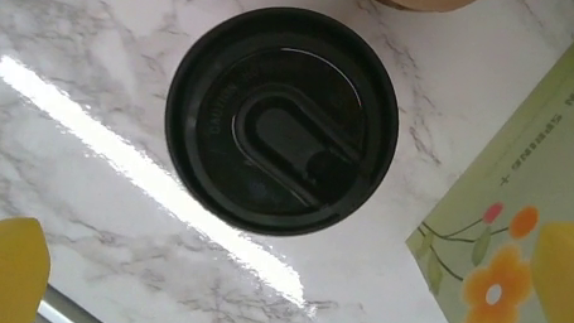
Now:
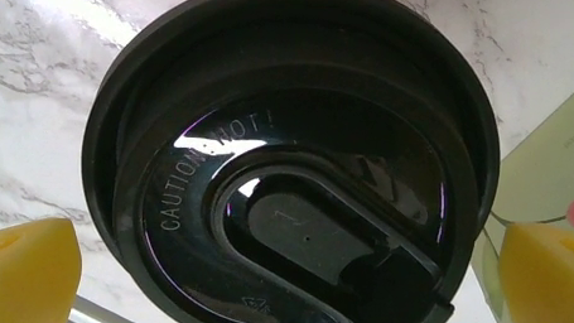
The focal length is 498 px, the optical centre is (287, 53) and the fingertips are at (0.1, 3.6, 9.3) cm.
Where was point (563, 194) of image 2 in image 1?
[482, 206]
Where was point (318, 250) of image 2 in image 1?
[294, 146]
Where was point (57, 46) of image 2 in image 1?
[117, 94]
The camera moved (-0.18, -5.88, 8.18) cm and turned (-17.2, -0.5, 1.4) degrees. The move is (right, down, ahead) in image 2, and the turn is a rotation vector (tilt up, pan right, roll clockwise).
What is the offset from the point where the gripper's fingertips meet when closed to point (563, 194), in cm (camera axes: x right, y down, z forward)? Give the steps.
Same point in image 1: (482, 206)
Lens distortion: small
With the camera's turn undone = (482, 206) rotated by (17.2, 0.5, -1.4) degrees = (480, 48)
Shift in y = 48 - 194 = -146 px
Pixels from centre = 48 - 53 = -5 px
Depth = (focal length * move down - pixels from centre * move ahead) / shift = (498 * (-5.88) - (-5) * 8.18) / (-146) = (-2928.24 - (-40.9)) / (-146) = -2887.34 / (-146) = 19.8 cm
Right of the camera ~ 11.1 cm
Down from the camera ~ 5.7 cm
From the fingertips = (right, down, depth) - fingertips = (11.1, 5.7, 19.8) - (0.1, 3.6, 9.3) = (11.0, 2.1, 10.5) cm
Between the fingers? no
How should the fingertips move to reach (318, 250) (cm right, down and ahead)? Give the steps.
Same point in image 1: (294, 146)
Lens distortion: small
With the camera's turn undone = (294, 146) rotated by (17.2, 0.5, -1.4) degrees = (299, -5)
Shift in y = -5 - 250 = -255 px
Pixels from centre = -5 - 53 = -58 px
Depth = (focal length * move down - pixels from centre * move ahead) / shift = (498 * (-5.88) - (-58) * 8.18) / (-255) = (-2928.24 - (-474.44)) / (-255) = -2453.8 / (-255) = 9.6 cm
Right of the camera = (x - centre x) * depth / focal length = (318 - 287) * 9.6 / 498 = 0.6 cm
Down from the camera = (y - centre y) * depth / focal length = (250 - 53) * 9.6 / 498 = 3.8 cm
From the fingertips = (right, down, depth) - fingertips = (0.6, 3.8, 9.6) - (0.1, 3.6, 9.3) = (0.5, 0.2, 0.3) cm
Between the fingers? yes
